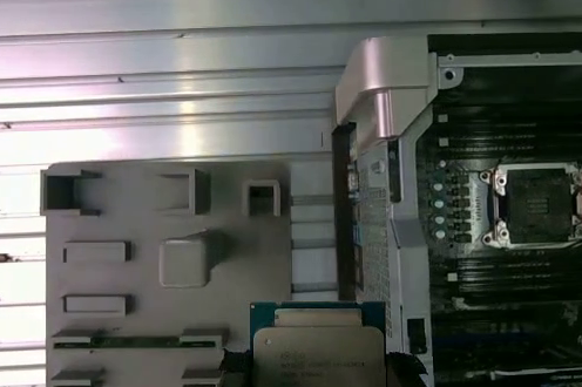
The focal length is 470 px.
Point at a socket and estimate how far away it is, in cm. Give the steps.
Location: (532, 206)
Edge pixels: (538, 169), (541, 242)
Span in the image = sqrt((541 - 538)^2 + (242 - 169)^2) = 73 px
Real span: about 6.4 cm
Distance from the camera = focal length * real span / span in the image = 470 * 6.4 / 73 = 41.2 cm
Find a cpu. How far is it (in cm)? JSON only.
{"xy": [317, 375], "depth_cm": 15.0}
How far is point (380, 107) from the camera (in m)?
0.267
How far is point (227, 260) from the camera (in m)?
0.417
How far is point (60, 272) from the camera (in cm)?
41.1
